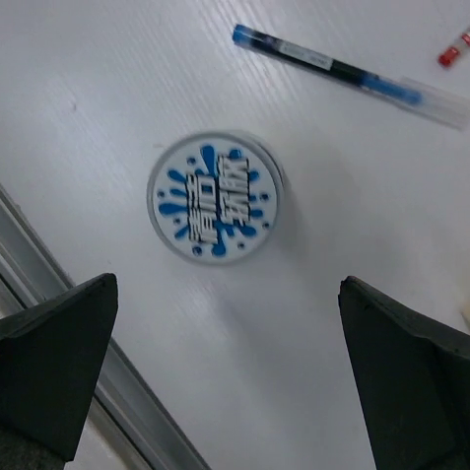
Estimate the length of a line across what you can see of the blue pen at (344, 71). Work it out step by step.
Actual size ≈ 14.2 cm
Edges: (234, 32), (468, 116)
Size in the image = √((468 − 234)² + (116 − 32)²) = 249 px
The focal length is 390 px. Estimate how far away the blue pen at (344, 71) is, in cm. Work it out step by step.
Depth = focal length × actual size ÷ size in the image = 390 × 14.2 ÷ 249 = 22.2 cm
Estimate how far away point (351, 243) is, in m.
0.245
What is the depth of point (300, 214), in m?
0.244
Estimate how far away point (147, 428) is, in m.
0.303
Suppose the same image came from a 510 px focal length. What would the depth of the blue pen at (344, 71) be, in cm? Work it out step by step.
Depth = focal length × actual size ÷ size in the image = 510 × 14.2 ÷ 249 = 29.1 cm
